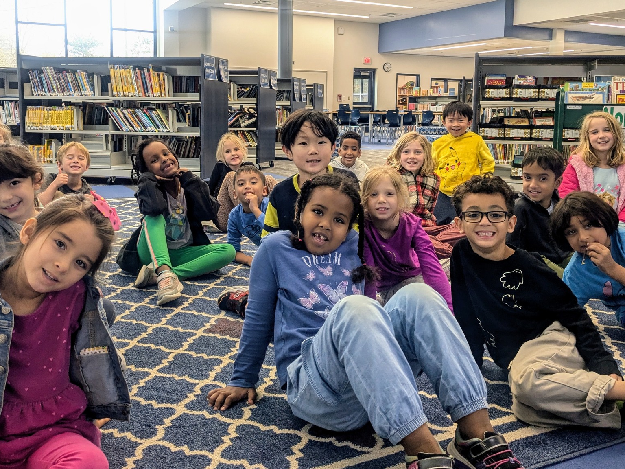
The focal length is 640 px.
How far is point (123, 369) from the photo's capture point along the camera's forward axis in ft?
4.62

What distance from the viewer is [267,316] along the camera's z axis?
5.64 ft

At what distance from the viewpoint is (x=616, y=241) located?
90.9 inches

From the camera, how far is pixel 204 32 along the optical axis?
16.3m

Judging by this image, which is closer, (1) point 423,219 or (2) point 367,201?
(2) point 367,201

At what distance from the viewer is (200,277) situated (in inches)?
138

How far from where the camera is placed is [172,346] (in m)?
2.41

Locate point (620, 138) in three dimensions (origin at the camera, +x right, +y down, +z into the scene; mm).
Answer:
(1735, -542, 3645)

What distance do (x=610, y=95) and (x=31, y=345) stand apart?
4.59 meters

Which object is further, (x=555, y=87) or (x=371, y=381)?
(x=555, y=87)

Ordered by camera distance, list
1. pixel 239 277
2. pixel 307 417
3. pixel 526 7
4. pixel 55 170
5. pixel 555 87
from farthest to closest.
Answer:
pixel 526 7
pixel 55 170
pixel 555 87
pixel 239 277
pixel 307 417

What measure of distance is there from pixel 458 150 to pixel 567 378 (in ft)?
9.72

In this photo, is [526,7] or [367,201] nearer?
[367,201]

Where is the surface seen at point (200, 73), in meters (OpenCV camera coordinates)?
(-1.22, -1.75, 7.00)

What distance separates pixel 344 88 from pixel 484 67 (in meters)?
12.8

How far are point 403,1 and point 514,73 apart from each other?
979 cm

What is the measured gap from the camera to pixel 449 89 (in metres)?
20.4

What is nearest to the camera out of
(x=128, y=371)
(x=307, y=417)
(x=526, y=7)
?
(x=307, y=417)

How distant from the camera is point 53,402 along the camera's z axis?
4.30 ft

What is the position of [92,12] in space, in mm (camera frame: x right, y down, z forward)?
(-5322, -5390, 15602)

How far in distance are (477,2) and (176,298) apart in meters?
14.2

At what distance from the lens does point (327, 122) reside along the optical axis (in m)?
2.28

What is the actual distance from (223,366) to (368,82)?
60.2 feet
